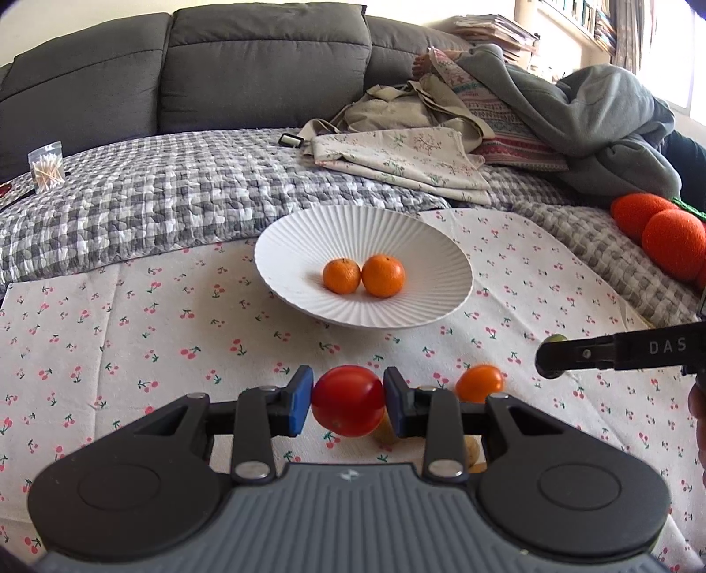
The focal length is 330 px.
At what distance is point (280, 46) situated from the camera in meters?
0.679

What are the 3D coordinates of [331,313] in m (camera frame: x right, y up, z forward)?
(-0.014, -0.014, 0.257)

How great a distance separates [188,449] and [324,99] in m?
0.892

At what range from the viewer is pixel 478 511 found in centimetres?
4.8

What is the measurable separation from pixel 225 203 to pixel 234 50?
618 mm

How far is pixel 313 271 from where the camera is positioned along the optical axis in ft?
1.083

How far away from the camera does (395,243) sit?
37.4 cm

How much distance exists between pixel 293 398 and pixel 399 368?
167 mm

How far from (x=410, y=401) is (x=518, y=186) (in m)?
0.641

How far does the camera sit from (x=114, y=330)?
0.249m

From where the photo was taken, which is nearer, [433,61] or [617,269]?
[617,269]

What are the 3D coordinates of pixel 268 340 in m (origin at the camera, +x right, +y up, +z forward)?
(-0.067, -0.037, 0.265)

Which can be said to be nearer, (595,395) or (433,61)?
(595,395)

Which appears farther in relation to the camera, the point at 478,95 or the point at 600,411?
the point at 478,95

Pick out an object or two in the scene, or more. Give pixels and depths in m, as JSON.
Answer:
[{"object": "white ribbed bowl", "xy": [287, 229], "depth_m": 0.348}, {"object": "small orange fruit", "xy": [480, 382], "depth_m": 0.225}, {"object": "cherry-print cloth", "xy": [133, 335], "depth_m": 0.249}, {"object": "red tomato", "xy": [349, 412], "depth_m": 0.129}, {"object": "dark sofa", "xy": [265, 66], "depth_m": 0.683}, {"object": "grey checked quilt", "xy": [177, 190], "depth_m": 0.363}]

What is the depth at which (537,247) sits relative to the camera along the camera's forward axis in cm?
42.7

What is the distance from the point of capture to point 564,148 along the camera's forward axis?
55.2 cm

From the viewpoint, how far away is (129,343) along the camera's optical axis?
0.241m
